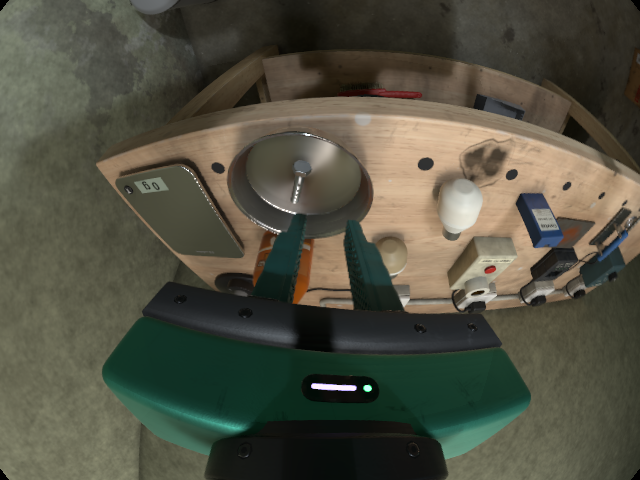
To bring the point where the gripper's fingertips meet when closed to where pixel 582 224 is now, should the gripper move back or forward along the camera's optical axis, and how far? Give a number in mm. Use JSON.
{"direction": "forward", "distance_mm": 32}

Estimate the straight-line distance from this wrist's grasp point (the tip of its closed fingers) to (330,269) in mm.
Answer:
258

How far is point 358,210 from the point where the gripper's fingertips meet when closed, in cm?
6.7

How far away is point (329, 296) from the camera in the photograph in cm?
58.7

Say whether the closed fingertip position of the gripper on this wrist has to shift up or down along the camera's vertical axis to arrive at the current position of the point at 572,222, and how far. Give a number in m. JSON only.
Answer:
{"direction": "up", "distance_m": 0.021}

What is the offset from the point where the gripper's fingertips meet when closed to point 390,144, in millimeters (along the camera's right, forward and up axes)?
(66, 9, 86)

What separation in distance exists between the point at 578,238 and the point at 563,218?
0.12m

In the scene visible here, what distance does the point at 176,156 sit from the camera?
245 mm

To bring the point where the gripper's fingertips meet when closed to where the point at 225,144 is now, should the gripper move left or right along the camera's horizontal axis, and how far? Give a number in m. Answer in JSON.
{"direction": "left", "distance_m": 0.108}

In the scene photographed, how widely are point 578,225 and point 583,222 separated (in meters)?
0.01

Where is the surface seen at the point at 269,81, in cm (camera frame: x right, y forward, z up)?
(-18.0, 70.2, 56.5)

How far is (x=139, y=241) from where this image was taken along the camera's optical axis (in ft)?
2.13

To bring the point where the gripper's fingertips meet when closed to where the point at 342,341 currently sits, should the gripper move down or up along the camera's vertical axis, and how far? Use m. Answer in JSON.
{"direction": "down", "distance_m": 0.039}

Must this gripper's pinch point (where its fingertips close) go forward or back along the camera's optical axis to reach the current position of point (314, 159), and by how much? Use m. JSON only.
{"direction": "forward", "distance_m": 0.021}

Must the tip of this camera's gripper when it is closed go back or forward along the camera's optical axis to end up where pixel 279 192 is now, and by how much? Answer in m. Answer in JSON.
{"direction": "forward", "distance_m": 0.066}

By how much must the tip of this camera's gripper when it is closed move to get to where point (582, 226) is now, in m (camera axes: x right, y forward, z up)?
(0.485, 0.036, 0.016)

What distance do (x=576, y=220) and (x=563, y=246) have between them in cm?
9.2

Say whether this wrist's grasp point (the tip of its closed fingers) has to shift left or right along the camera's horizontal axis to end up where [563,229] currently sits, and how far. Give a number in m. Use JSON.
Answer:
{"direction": "right", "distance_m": 0.431}

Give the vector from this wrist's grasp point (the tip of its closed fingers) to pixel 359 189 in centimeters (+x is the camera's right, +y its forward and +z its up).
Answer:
(3.9, 4.7, 4.6)

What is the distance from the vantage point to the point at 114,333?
504mm
